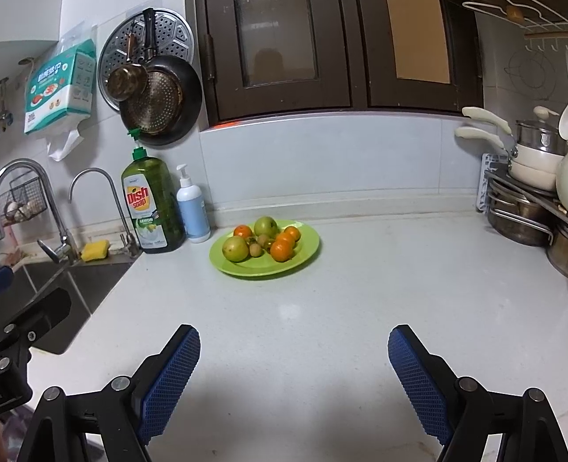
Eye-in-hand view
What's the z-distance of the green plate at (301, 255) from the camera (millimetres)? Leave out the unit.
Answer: 496
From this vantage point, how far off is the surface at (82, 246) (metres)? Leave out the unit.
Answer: 0.740
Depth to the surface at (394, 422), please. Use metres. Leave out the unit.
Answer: 0.206
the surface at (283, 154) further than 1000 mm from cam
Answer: No.
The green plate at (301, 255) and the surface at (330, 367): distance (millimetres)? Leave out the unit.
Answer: 240
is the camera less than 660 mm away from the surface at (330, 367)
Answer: Yes.
